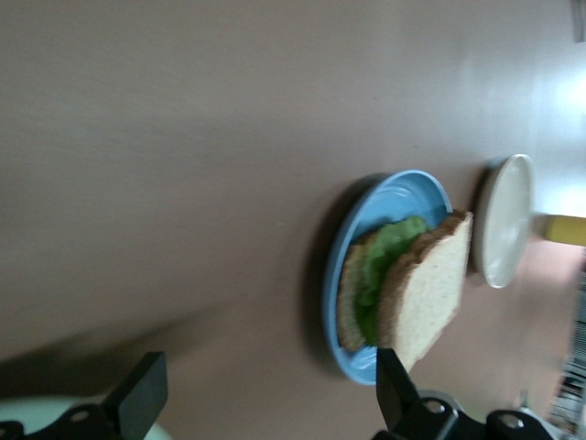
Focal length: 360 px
Prompt: Next: pixel 543,330 or pixel 359,68, which is closer to the camera? Answer in JSON.
Response: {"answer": "pixel 359,68"}

Prompt: Guess how far pixel 101,67 is from the lens. I need it in metres. Answer in JSON.
Response: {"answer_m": 0.163}

Prompt: What's the camera depth reading for pixel 500,66? I need it in metres. Answer in JSON.
Response: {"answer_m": 0.477}

Prompt: Could you figure out which of pixel 474,286 and pixel 497,290 is farther away? Answer in JSON.
Response: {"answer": "pixel 497,290"}

Prompt: In this photo, does pixel 172,132 lie less than 0.1 m from the point the shot was taken from? Answer in JSON.
Response: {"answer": false}

Prompt: Using depth, how far is pixel 359,68 from pixel 172,132? I need it in metres. Answer in JSON.
Response: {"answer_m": 0.168}

